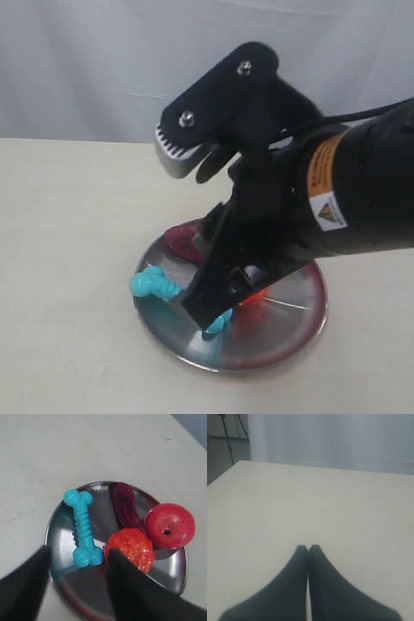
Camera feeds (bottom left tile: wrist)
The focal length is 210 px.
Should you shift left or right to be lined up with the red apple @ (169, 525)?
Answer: right
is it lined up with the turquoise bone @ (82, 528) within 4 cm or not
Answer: no
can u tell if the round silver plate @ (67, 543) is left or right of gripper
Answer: left
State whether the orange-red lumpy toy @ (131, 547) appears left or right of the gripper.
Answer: right
